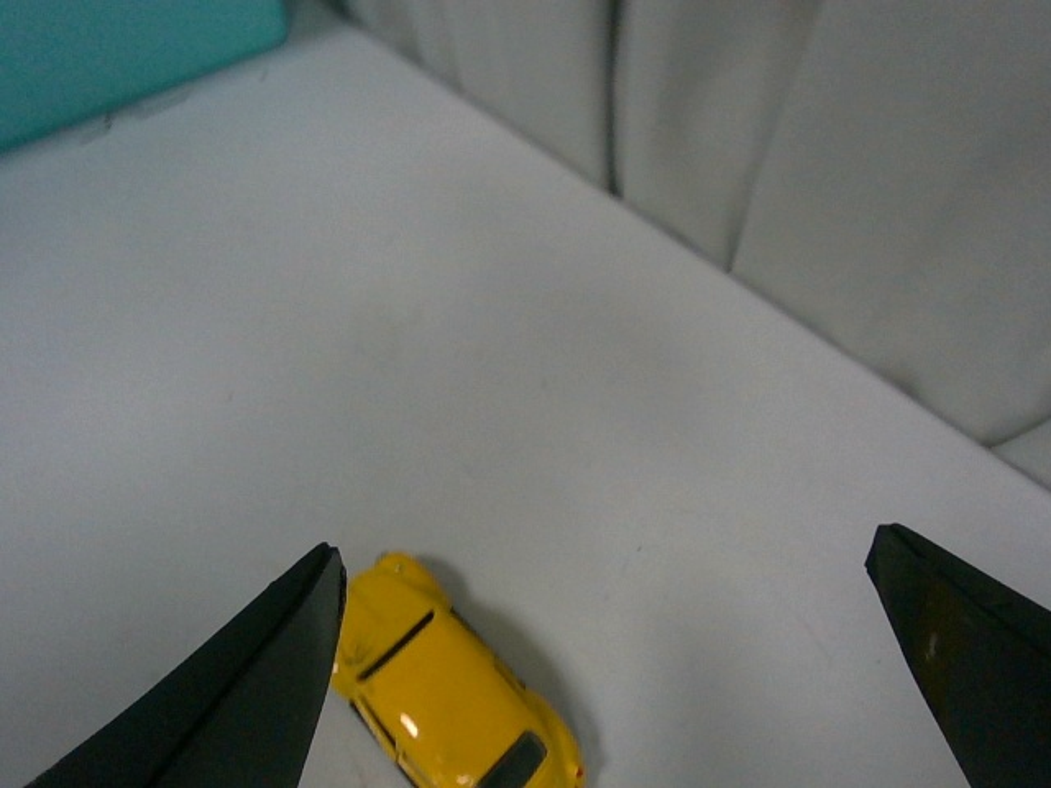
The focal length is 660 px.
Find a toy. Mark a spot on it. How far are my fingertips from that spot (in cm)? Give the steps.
Where the fingertips would meet: at (577, 548), depth ≈ 10.0 cm
Toy: at (452, 690), depth ≈ 19.0 cm
Forward = object depth - fingertip depth = 19.0 - 10.0 = 9.0 cm
Right of the fingertips ≈ -2.9 cm
Down from the fingertips ≈ 6.2 cm
Total distance = √(forward² + right² + down²) = √(9.0² + (-2.9)² + 6.2²) = 11.3 cm
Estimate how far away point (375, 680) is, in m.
0.190
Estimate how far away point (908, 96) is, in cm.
20.9
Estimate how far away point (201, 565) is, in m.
0.257
